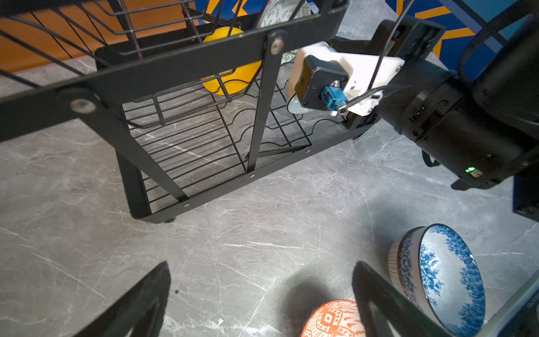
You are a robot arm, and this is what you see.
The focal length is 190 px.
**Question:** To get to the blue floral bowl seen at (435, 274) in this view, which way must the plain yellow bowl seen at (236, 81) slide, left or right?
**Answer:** Right

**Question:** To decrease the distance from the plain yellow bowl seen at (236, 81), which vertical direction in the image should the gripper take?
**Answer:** Up

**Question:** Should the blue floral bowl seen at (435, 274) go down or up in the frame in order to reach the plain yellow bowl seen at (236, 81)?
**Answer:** Up

